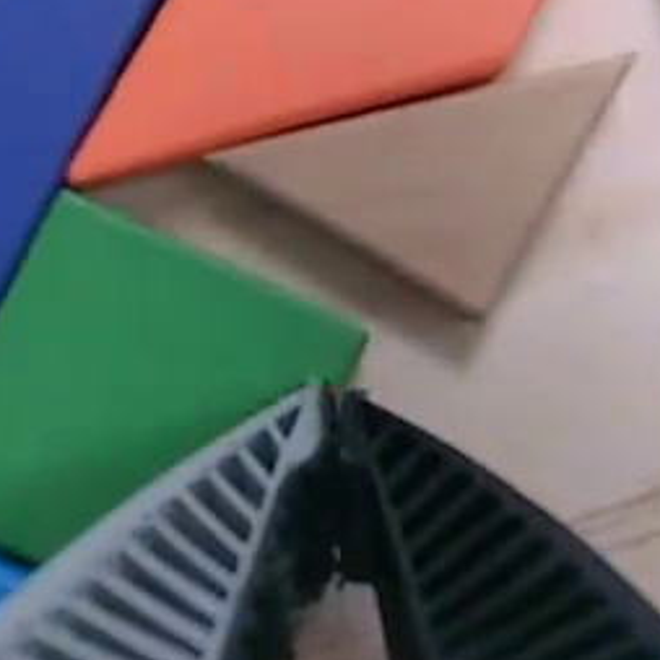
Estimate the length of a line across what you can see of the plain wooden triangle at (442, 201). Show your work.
Actual size ≈ 2.6 cm
Endpoints: (417, 101), (471, 318)
Size in pixels = √((471 - 417)² + (318 - 101)²) = 224 px
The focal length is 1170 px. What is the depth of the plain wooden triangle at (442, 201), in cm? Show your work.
Depth = focal length · actual size / size in pixels = 1170 · 2.6 / 224 = 13.6 cm
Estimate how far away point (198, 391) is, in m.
0.130
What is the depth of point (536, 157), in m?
0.139
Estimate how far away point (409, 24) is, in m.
0.137
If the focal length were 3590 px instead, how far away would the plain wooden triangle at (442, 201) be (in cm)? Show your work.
Depth = focal length · actual size / size in pixels = 3590 · 2.6 / 224 = 41.7 cm
